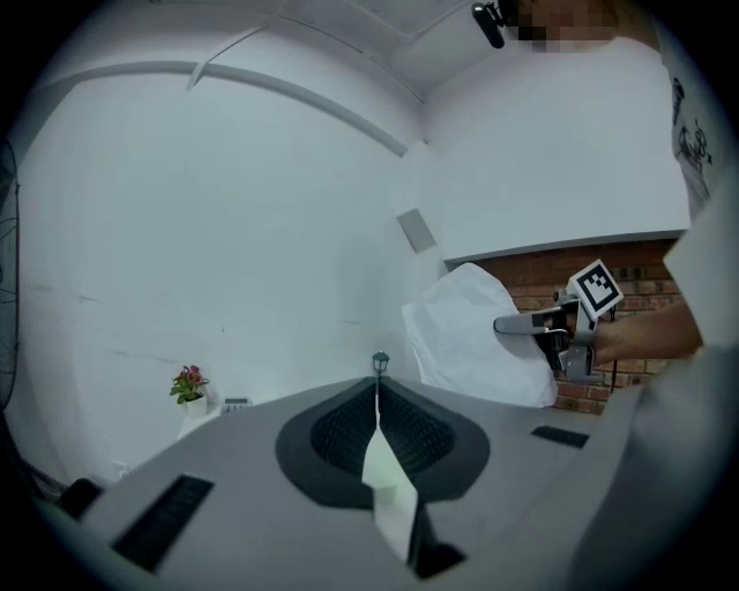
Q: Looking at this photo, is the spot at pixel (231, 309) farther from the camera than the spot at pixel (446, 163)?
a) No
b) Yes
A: a) No
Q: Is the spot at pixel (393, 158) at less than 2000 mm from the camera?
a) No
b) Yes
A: b) Yes
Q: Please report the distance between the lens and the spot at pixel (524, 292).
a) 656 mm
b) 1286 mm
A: a) 656 mm
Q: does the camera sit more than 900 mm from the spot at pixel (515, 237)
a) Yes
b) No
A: b) No
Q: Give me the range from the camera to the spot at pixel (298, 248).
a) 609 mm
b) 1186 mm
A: a) 609 mm
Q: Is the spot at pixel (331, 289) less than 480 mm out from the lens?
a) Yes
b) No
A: b) No
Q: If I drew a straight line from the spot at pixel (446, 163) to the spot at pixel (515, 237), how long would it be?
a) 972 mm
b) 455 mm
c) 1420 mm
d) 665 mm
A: d) 665 mm
